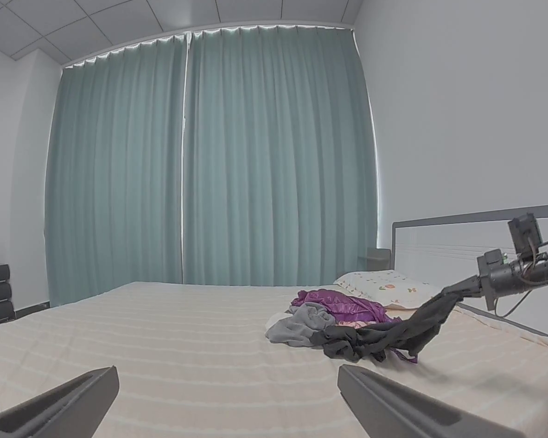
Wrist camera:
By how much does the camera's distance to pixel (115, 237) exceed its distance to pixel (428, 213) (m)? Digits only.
0.52
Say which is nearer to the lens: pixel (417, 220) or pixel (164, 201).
pixel (417, 220)
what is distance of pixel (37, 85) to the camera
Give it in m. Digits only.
1.68
